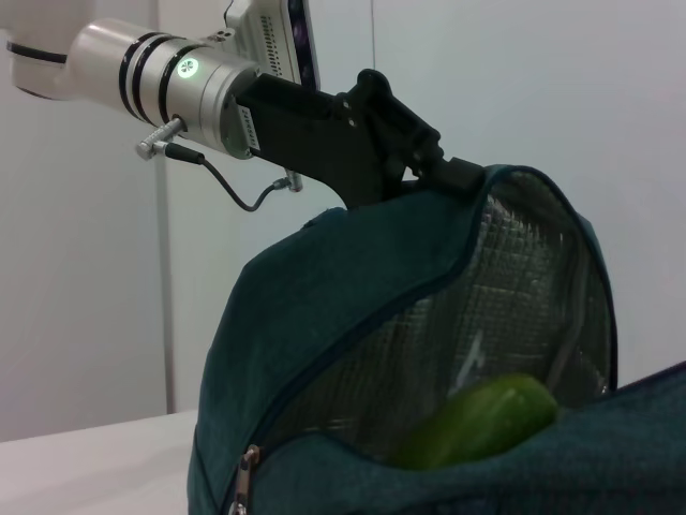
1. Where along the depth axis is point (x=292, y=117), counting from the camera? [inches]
13 in
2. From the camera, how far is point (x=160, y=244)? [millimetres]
1255 mm
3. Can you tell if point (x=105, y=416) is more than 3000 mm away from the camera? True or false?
false
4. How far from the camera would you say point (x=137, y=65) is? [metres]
0.36 m
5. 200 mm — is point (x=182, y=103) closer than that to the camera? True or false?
false
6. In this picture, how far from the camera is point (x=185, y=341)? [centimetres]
116 cm
